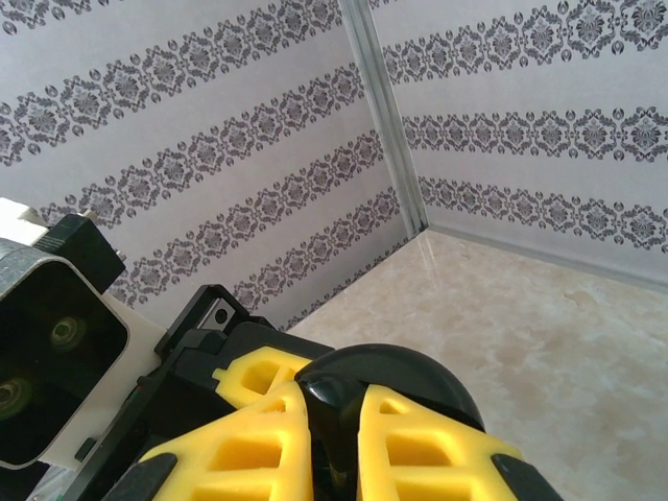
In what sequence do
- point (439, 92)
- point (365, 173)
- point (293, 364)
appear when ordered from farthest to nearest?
1. point (365, 173)
2. point (439, 92)
3. point (293, 364)

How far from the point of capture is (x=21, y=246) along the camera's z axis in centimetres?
9.7

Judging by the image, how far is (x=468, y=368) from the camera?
1.818ft

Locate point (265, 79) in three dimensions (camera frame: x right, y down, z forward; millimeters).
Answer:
(-118, -300, 702)

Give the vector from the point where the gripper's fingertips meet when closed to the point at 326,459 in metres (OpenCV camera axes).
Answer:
(-0.002, 0.011, -0.001)

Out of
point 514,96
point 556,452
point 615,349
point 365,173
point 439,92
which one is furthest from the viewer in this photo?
point 365,173

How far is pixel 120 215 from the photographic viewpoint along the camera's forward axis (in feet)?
2.08

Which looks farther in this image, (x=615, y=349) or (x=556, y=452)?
(x=615, y=349)

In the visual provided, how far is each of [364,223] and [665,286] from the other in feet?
1.73

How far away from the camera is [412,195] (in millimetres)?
919

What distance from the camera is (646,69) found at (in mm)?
463

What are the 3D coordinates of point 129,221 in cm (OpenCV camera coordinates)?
(-32.1, -5.2, 64.2)

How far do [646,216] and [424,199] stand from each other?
43.8cm

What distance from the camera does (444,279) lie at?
73.3 centimetres

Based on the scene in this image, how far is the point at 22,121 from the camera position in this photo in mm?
541

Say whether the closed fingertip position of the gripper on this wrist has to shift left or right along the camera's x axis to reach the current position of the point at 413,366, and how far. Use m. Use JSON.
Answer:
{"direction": "right", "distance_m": 0.018}

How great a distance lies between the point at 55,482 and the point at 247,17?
2.602ft

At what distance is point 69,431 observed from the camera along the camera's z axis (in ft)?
0.41

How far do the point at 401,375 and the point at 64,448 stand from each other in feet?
0.35

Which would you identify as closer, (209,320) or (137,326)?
(137,326)

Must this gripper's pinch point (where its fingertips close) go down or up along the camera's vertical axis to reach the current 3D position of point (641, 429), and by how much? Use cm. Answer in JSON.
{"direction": "down", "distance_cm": 14.3}

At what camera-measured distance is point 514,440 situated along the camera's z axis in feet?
1.48

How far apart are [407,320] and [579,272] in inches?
10.80

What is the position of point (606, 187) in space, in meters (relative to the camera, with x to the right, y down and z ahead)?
(0.383, -0.095, 0.571)

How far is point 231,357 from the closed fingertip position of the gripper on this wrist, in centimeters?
5.3

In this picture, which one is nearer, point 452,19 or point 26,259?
point 26,259
